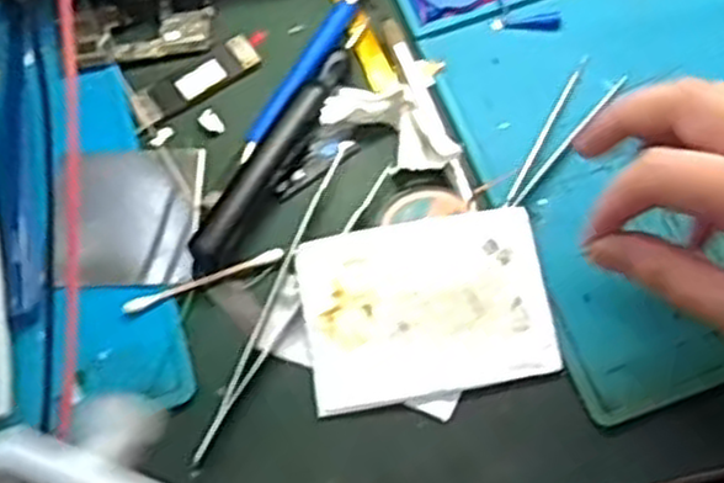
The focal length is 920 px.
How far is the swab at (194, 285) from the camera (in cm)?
40.5
